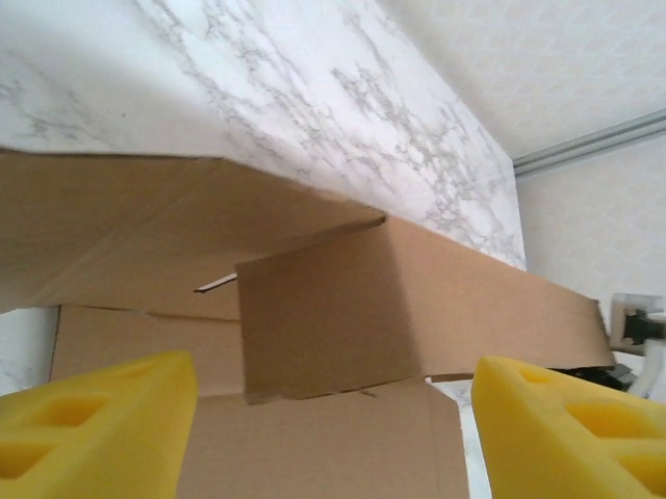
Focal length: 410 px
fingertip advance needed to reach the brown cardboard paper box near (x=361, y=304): 28 mm.
